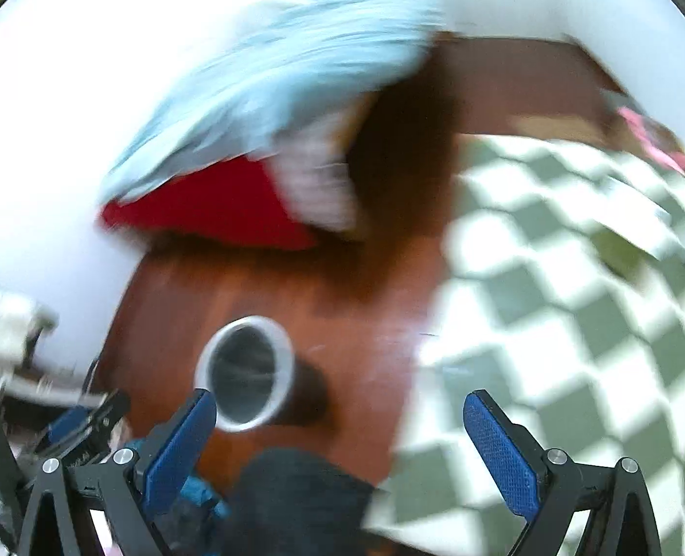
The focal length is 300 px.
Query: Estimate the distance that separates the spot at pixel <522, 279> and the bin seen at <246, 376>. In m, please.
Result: 0.697 m
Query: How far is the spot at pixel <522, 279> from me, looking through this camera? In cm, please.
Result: 29.3 cm
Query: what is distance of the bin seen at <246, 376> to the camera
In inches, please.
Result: 29.5 in
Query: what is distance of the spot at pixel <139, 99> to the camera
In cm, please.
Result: 140.3 cm
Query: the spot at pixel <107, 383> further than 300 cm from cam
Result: No
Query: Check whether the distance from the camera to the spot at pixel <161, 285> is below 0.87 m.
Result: No
